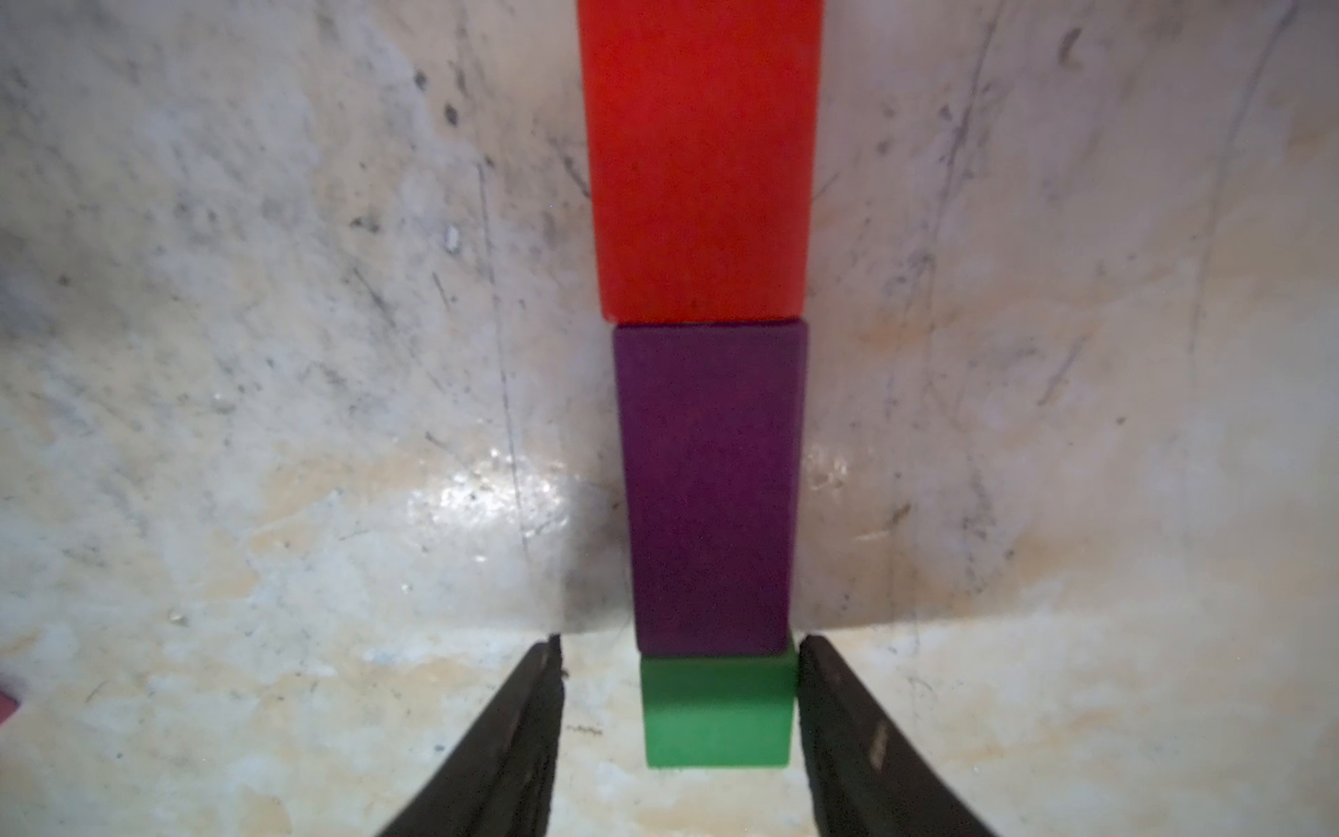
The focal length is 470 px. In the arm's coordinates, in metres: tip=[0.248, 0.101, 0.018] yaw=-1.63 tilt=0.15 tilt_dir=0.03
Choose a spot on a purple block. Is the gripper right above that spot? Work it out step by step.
Purple block: pixel (711, 484)
Where the gripper would land: (674, 680)
Gap right in the picture ≈ 0.006 m
Gap up in the picture ≈ 0.042 m
Picture right, in the arm's axes = (cos(yaw), sin(yaw)) = (cos(-1.63), sin(-1.63)) = (-0.059, -0.998)
Picture up, in the arm's axes = (-sin(yaw), cos(yaw)) = (0.998, -0.059)
Move = gap right · picture right + gap up · picture up = 0.006 · (-0.059, -0.998) + 0.042 · (0.998, -0.059) = (0.042, -0.008) m
Target = tip + move = (0.248, 0.101) + (0.042, -0.008) = (0.290, 0.093) m
Distance to move = √(0.042² + (-0.008)²) = 0.043 m
Lined up (within 0.02 m)? 0.043 ≥ 0.02, so no
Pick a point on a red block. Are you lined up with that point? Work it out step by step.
Red block: pixel (700, 160)
Where the gripper would land: (674, 680)
Gap right in the picture ≈ 0.003 m
Gap up in the picture ≈ 0.088 m
Picture right, in the arm's axes = (cos(yaw), sin(yaw)) = (cos(-1.63), sin(-1.63)) = (-0.059, -0.998)
Picture up, in the arm's axes = (-sin(yaw), cos(yaw)) = (0.998, -0.059)
Move = gap right · picture right + gap up · picture up = 0.003 · (-0.059, -0.998) + 0.088 · (0.998, -0.059) = (0.088, -0.008) m
Target = tip + move = (0.248, 0.101) + (0.088, -0.008) = (0.336, 0.093) m
Distance to move = √(0.088² + (-0.008)²) = 0.088 m
Lined up (within 0.02 m)? 0.088 ≥ 0.02, so no
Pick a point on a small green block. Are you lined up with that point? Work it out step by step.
Small green block: pixel (716, 711)
Where the gripper would land: (674, 680)
Gap right in the picture ≈ 0.008 m
Gap up in the picture ≈ -0.005 m
Picture right, in the arm's axes = (cos(yaw), sin(yaw)) = (cos(-1.63), sin(-1.63)) = (-0.059, -0.998)
Picture up, in the arm's axes = (-sin(yaw), cos(yaw)) = (0.998, -0.059)
Move = gap right · picture right + gap up · picture up = 0.008 · (-0.059, -0.998) + (-0.005) · (0.998, -0.059) = (-0.005, -0.008) m
Target = tip + move = (0.248, 0.101) + (-0.005, -0.008) = (0.243, 0.093) m
Distance to move = √((-0.005)² + (-0.008)²) = 0.009 m
Lined up (within 0.02 m)? 0.009 < 0.02, so yes
